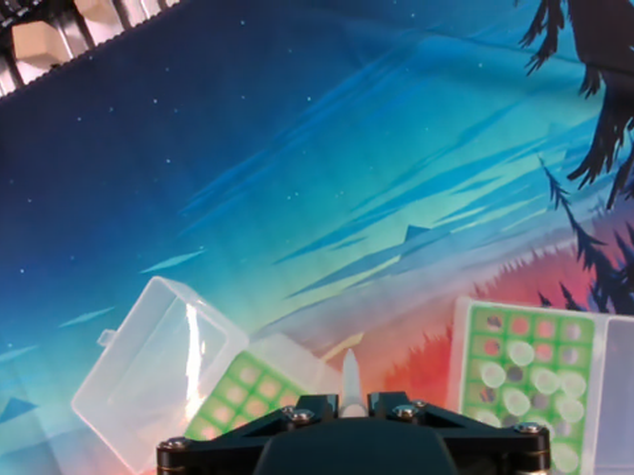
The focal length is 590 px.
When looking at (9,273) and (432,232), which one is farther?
(9,273)

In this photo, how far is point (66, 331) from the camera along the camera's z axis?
0.60 m

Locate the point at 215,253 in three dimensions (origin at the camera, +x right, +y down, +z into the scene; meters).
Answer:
(-0.097, 0.016, 0.580)

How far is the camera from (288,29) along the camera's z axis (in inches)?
22.65

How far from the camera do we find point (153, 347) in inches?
22.99

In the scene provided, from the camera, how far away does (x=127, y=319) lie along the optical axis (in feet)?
1.61

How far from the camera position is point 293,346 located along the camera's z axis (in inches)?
22.35

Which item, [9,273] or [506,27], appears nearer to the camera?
[506,27]

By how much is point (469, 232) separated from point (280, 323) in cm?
19.8

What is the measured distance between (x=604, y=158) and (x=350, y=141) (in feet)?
0.77

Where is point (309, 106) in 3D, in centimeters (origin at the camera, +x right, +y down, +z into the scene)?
(-0.7, -12.5, 57.1)

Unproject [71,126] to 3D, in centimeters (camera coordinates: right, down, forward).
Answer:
(-23.7, -10.8, 60.2)

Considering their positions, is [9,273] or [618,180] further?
[9,273]

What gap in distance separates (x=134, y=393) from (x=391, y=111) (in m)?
0.36

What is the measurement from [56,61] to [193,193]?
0.611ft

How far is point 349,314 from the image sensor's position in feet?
1.84

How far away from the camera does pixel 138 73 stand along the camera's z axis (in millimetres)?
595

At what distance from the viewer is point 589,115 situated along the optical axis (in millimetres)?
534

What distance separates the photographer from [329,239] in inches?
22.28

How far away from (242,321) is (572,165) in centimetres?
34.1

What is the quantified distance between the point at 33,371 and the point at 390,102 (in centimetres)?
43.0
